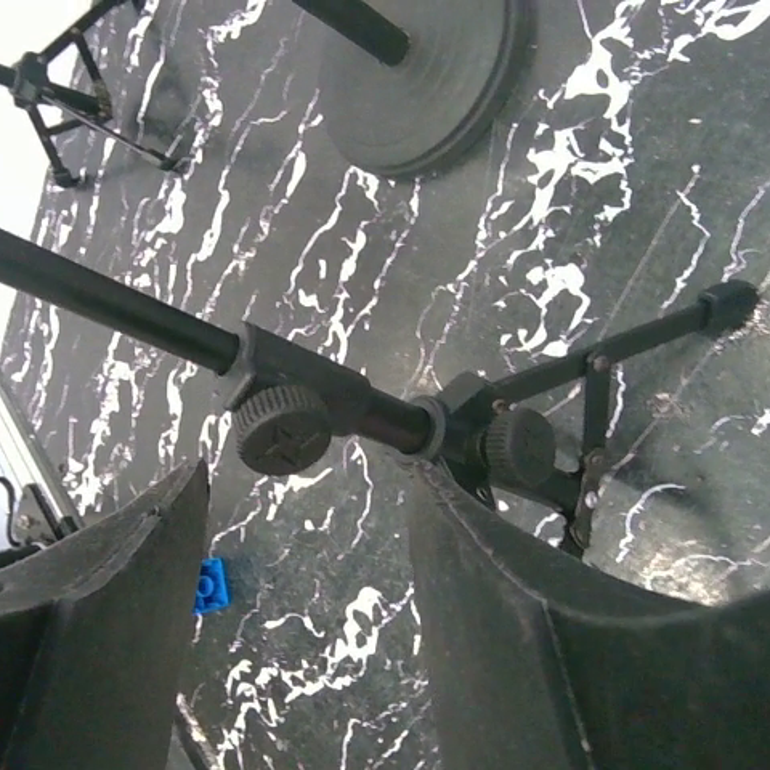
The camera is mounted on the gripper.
To reach the black joint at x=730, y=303, the stand at x=416, y=79 would have to move horizontally in the image, toward the right.
The stand at x=416, y=79 is the target; the vertical direction the black joint needs to travel in the image is up.
